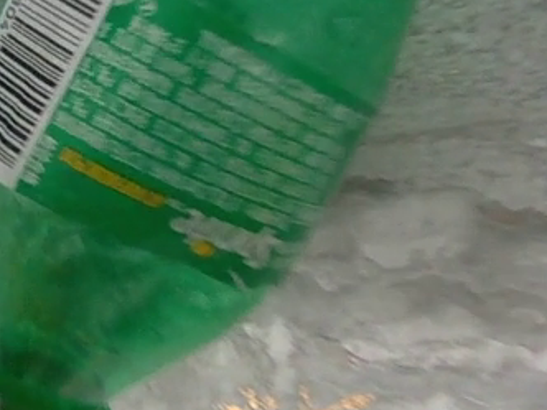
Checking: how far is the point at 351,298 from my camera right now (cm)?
roughly 13.7 centimetres

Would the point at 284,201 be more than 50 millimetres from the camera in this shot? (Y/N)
Y

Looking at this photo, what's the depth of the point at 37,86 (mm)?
roughly 77 millimetres

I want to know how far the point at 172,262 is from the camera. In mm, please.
roughly 85 millimetres

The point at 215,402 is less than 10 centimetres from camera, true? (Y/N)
N

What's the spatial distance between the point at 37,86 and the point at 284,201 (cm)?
roughly 3.5 centimetres

